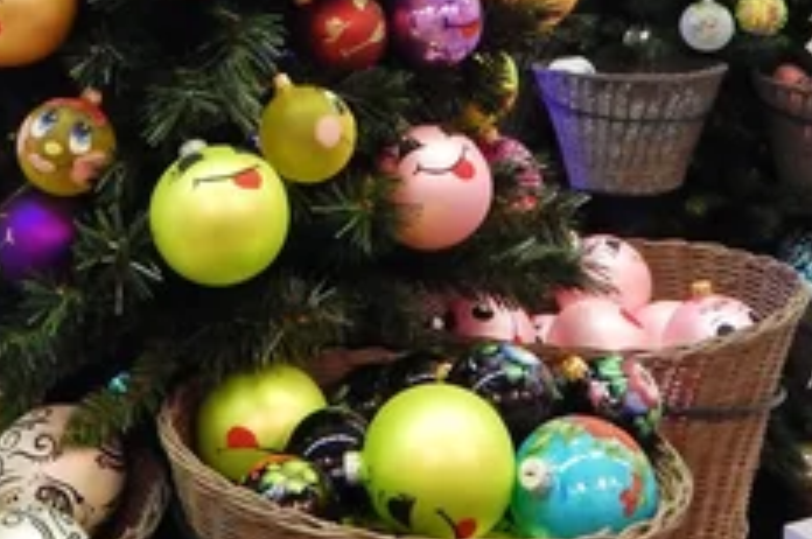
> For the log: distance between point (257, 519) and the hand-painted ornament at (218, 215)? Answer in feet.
I get 0.7 ft.
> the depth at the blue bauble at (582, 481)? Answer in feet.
About 4.7 ft from the camera.
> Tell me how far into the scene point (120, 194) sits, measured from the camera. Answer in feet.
I'd estimate 5.4 ft.
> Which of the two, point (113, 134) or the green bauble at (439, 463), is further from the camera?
Point (113, 134) is the more distant one.
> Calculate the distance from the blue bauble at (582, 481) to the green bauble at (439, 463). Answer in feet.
The distance is about 0.3 ft.
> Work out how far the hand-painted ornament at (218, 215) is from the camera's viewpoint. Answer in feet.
Roughly 5.0 ft.
